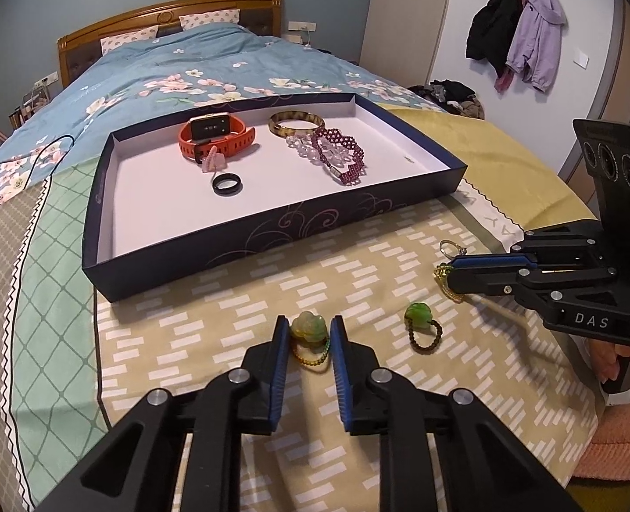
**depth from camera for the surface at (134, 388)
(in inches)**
~3.7 in.

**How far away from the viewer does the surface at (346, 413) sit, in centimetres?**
~7.0 cm.

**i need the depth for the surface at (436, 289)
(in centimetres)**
~15.7 cm.

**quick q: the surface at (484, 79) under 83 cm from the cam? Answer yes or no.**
No.

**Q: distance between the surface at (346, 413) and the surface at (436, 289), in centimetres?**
~11.3 cm.

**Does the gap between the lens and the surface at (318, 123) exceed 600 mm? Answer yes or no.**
No.

